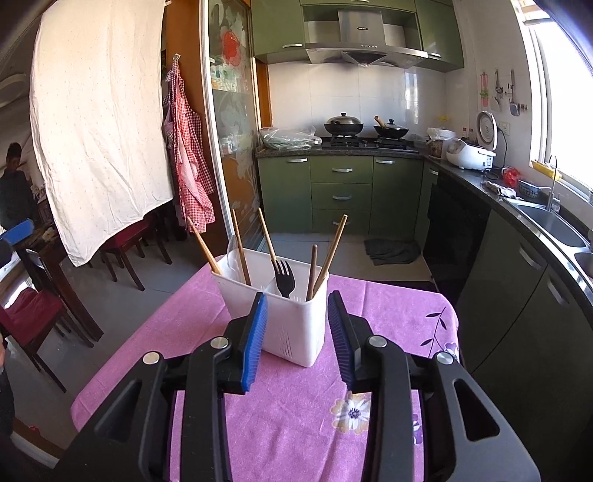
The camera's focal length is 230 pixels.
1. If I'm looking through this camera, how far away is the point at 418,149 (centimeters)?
approximately 153 cm
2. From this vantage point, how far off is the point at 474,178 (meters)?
approximately 0.89 m
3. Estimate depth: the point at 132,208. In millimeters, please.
approximately 868 mm
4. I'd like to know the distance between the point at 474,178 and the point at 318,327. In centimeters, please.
approximately 120 cm
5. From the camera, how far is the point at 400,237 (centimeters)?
approximately 182 cm
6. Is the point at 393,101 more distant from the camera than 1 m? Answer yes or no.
yes
